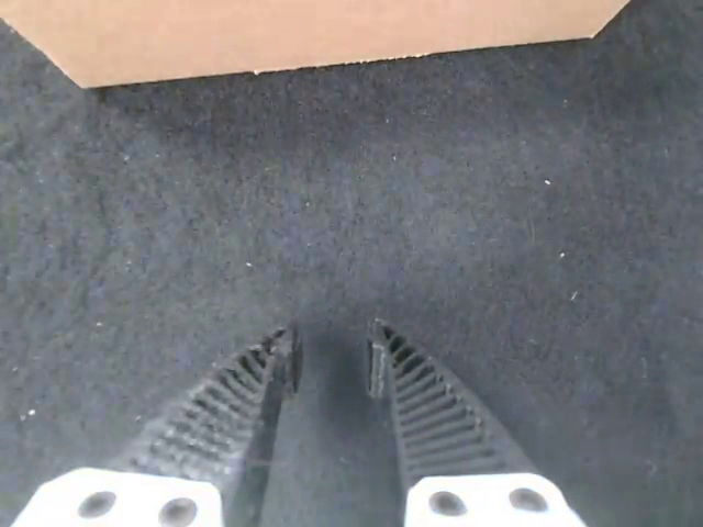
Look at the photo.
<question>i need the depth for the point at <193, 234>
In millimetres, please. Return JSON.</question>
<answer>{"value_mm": 164}</answer>
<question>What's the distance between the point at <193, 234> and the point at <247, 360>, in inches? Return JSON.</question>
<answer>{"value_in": 2.5}</answer>
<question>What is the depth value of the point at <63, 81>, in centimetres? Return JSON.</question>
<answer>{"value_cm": 16.7}</answer>
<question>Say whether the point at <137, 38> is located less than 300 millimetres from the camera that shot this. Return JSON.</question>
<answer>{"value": true}</answer>
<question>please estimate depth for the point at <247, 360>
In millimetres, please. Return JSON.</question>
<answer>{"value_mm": 116}</answer>
